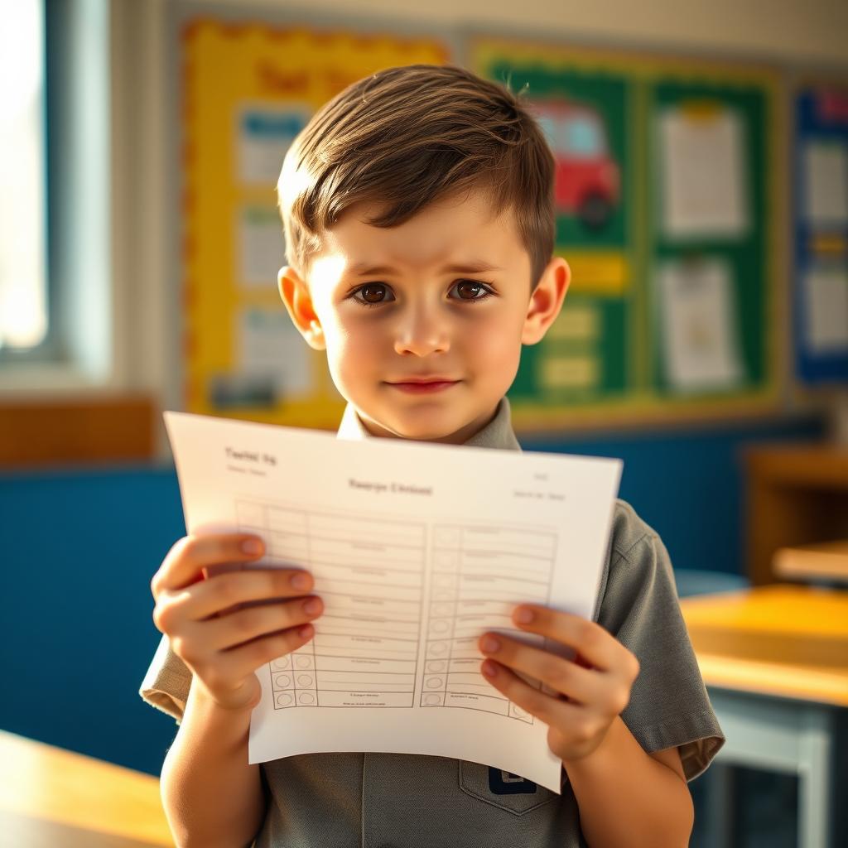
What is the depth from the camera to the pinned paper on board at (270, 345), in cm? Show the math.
Opposite edges: (281, 308), (282, 396)
Actual size across the view ≈ 21.5 cm
Apparent size = √((282 - 281)² + (396 - 308)²) = 88 px
Focal length ≈ 1320 px
Depth = focal length · actual size / apparent size = 1320 · 21.5 / 88 = 322.5 cm
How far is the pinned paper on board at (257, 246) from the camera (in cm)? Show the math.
Opposite edges: (259, 205), (259, 288)
Actual size across the view ≈ 19.9 cm
Apparent size = 288 - 205 = 83 px
Depth = focal length · actual size / apparent size = 1320 · 19.9 / 83 = 316.5 cm
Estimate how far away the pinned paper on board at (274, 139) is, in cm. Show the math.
Opposite edges: (272, 107), (272, 184)
Actual size across the view ≈ 18.7 cm
Apparent size = 184 - 107 = 77 px
Depth = focal length · actual size / apparent size = 1320 · 18.7 / 77 = 320.6 cm
